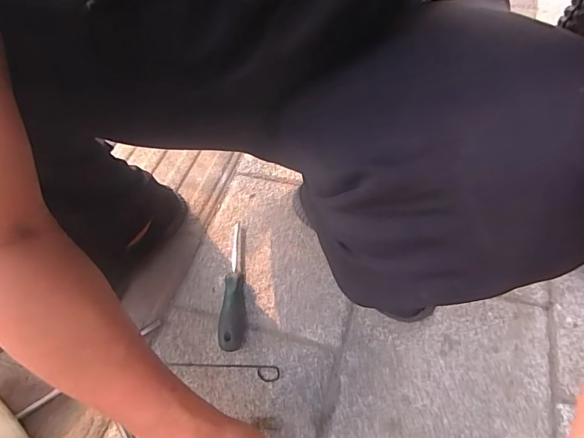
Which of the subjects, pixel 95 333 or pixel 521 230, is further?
pixel 95 333

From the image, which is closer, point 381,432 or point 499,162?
point 499,162

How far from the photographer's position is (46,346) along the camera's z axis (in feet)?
1.008

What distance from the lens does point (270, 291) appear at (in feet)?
1.948

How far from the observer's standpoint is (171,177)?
0.730 metres

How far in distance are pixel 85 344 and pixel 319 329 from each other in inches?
12.31

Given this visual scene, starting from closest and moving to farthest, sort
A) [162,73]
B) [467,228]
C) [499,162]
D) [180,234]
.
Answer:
1. [499,162]
2. [467,228]
3. [162,73]
4. [180,234]

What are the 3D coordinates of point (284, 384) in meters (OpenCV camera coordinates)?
(-0.009, 0.208, 0.521)

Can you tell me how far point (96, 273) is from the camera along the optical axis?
35.3cm

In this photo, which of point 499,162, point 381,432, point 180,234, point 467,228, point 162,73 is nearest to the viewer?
point 499,162

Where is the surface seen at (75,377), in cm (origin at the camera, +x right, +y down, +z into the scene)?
(-16.5, 12.0, 31.8)

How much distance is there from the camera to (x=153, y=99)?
388mm

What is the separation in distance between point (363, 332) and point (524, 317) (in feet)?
0.694

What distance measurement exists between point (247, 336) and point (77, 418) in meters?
0.227

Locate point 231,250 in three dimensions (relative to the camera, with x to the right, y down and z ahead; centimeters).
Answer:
(-9.2, 4.9, 63.7)

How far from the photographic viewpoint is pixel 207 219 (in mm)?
677

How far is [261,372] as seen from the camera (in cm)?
53.1

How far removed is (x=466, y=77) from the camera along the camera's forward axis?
0.642 ft

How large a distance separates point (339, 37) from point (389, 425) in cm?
42.7

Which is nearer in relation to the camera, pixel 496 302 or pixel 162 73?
pixel 162 73

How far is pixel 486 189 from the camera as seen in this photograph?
7.19 inches

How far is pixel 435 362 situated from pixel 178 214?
0.431 meters

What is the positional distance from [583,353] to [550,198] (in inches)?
17.77
